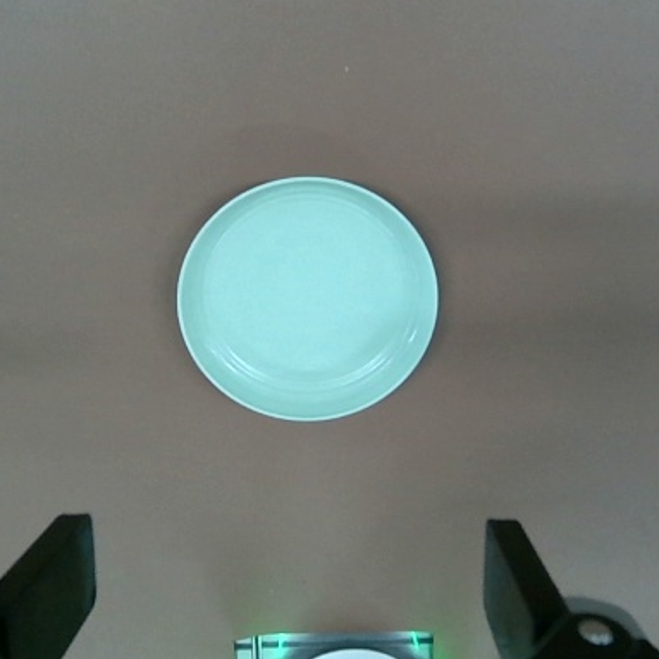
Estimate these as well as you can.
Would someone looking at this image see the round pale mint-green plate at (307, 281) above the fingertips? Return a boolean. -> true
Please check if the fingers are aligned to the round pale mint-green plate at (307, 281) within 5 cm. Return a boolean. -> true
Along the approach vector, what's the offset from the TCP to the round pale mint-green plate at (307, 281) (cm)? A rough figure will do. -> about 36 cm
